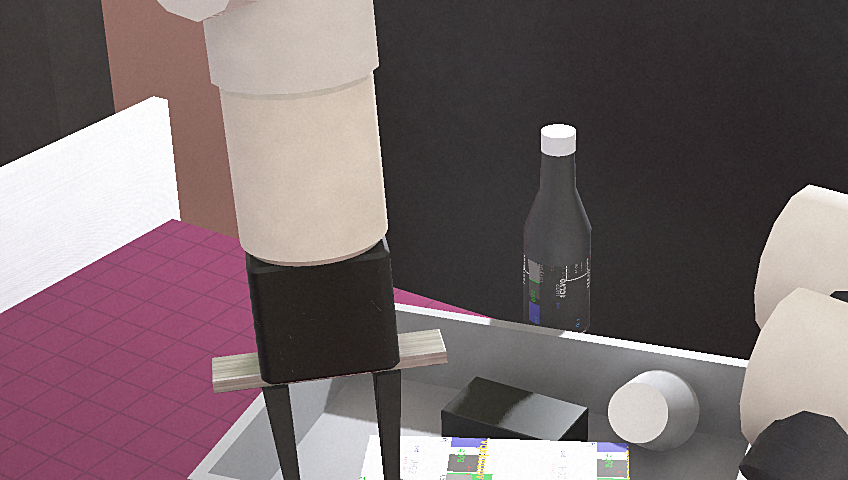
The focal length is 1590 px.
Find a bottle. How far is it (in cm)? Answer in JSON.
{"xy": [557, 241], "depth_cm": 138.8}
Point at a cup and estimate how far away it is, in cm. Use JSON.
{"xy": [655, 410], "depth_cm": 124.2}
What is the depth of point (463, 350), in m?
1.412
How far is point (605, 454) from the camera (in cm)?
121.9
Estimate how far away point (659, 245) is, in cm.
171.0
